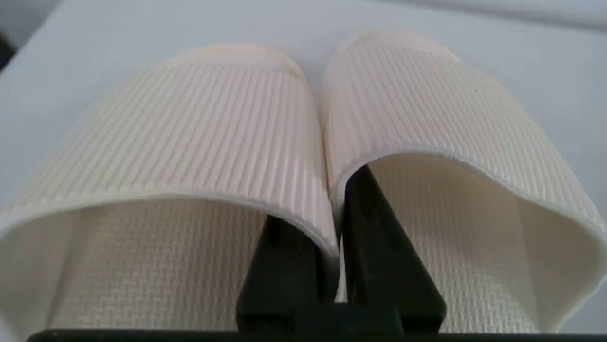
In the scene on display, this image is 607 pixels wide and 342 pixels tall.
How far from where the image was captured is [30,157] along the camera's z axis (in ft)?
0.682

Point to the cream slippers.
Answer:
[228, 123]
